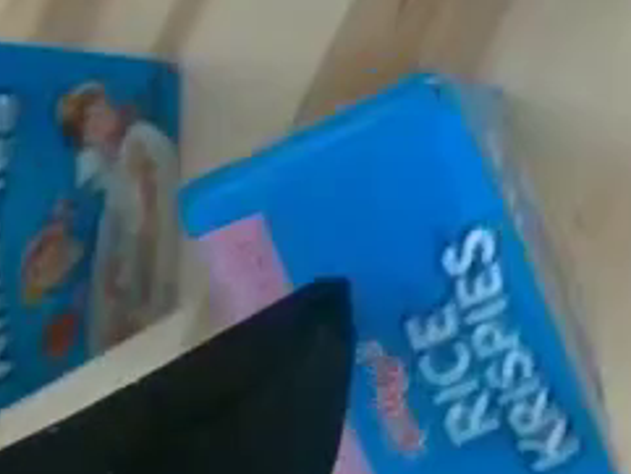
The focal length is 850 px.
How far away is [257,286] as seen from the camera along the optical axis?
0.125 metres

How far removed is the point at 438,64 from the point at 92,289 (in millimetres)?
102

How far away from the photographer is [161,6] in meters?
0.243

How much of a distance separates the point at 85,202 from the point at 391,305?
0.348 ft

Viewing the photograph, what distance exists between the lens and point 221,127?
0.802 feet

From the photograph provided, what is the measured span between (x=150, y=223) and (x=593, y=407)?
0.477ft

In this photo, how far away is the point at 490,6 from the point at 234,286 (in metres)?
0.130

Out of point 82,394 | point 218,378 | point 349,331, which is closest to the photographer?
point 218,378

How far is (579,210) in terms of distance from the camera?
0.223 meters

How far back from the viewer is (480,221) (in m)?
0.115

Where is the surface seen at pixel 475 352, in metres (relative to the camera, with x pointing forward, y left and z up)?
(0.117, -0.022, -0.016)

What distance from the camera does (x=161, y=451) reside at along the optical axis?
67 mm

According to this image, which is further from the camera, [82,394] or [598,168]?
[82,394]

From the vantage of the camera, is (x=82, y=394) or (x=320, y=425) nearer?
(x=320, y=425)

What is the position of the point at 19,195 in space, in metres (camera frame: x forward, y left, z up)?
(0.182, 0.056, 0.009)

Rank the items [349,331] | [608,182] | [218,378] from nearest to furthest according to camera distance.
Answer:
[218,378] → [349,331] → [608,182]

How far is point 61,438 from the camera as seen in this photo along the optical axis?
0.071 m

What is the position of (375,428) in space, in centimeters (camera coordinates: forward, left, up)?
(12.2, -0.9, -2.7)

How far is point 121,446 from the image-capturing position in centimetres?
6.8

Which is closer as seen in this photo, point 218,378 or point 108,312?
point 218,378

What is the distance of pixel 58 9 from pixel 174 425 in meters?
0.205

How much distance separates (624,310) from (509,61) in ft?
0.247

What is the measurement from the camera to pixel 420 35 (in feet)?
0.742
